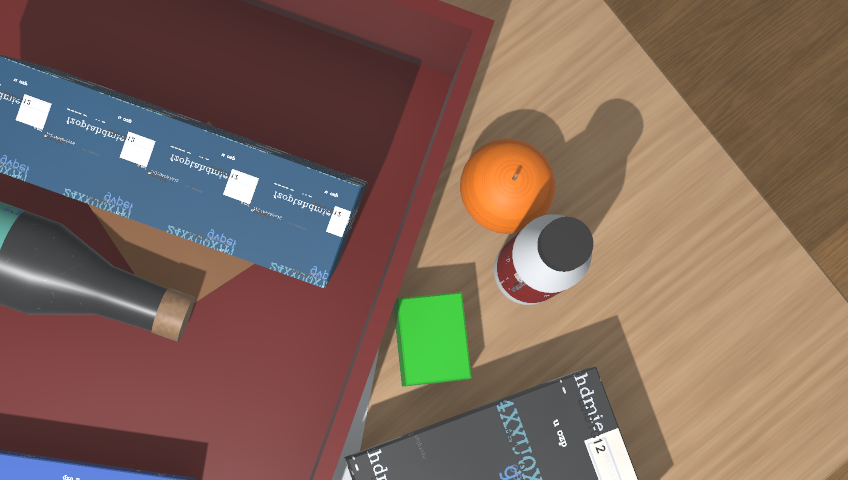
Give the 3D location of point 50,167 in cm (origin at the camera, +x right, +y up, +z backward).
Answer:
(-20.2, 3.9, -78.8)

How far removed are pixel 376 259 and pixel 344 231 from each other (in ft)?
0.528

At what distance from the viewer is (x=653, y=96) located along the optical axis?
985 mm

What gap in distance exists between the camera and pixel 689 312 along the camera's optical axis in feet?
3.176

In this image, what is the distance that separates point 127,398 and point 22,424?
0.067 meters

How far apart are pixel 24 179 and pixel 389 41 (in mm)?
265

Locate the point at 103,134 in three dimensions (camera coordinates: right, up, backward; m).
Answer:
(-0.174, 0.057, -0.787)

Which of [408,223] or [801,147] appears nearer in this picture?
[408,223]

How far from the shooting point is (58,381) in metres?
0.925

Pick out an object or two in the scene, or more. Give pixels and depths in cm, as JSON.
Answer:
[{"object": "block", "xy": [432, 339], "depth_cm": 91.1}]

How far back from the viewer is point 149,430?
92.6cm

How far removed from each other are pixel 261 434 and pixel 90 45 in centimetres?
27.8

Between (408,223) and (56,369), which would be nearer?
(408,223)

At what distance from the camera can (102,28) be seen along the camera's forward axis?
95.7 cm

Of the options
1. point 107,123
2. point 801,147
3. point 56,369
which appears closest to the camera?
point 107,123

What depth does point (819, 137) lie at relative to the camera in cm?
195.7

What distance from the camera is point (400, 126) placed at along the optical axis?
965mm

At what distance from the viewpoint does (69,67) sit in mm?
952
